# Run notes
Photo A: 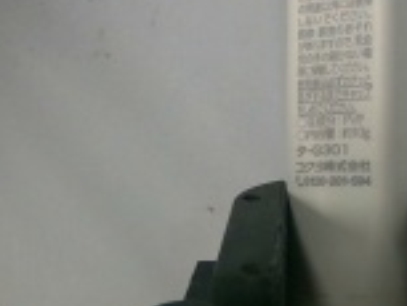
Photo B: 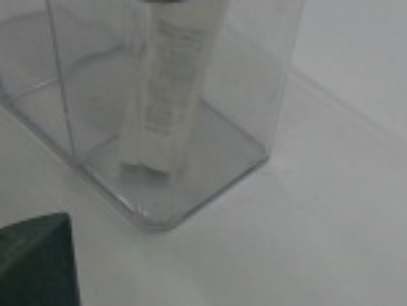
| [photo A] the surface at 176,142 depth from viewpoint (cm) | 14 |
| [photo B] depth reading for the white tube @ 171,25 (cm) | 14 |
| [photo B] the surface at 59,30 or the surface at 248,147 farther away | surface at 248,147 |
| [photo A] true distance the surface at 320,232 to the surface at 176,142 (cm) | 6 |
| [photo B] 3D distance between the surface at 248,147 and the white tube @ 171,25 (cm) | 7 |
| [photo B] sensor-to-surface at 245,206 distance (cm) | 21 |
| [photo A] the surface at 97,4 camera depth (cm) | 15 |
